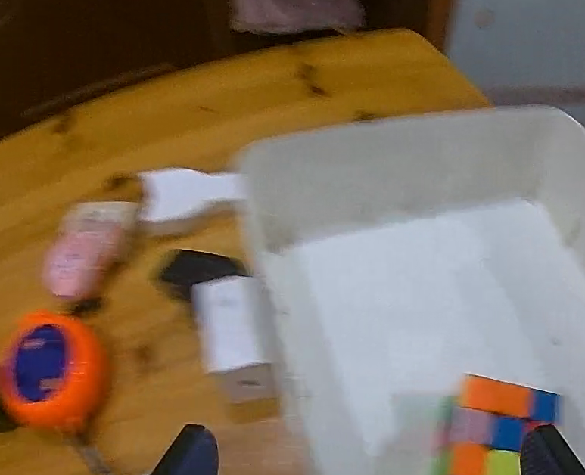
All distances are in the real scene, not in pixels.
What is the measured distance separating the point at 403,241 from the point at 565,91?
3.145 ft

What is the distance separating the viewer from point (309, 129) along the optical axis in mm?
419

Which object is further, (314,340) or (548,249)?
(548,249)

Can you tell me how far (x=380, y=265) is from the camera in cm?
31.9

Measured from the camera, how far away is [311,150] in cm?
28.3

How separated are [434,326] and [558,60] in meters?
0.932

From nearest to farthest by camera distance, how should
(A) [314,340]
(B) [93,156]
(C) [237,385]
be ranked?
1. (C) [237,385]
2. (A) [314,340]
3. (B) [93,156]

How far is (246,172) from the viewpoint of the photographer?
272 millimetres

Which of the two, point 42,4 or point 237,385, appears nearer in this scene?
point 237,385

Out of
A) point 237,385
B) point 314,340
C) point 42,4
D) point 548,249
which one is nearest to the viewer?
point 237,385

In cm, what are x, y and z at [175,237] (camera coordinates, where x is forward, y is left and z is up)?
(35.1, 9.0, 0.2)

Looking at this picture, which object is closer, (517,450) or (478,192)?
(517,450)

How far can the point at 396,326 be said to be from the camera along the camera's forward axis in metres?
0.289

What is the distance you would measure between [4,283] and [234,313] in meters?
0.234

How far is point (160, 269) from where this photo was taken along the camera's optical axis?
0.306 m

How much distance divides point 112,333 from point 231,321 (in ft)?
0.370

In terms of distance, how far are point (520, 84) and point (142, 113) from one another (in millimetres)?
858

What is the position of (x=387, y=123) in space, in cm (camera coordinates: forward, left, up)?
(28.0, -5.7, 7.2)

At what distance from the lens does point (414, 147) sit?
0.298 metres

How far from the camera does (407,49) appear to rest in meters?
0.508

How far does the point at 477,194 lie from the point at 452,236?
0.043 m

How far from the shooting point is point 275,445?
250 mm

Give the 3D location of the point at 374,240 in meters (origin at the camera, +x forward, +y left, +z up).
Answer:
(0.333, -0.059, -0.002)
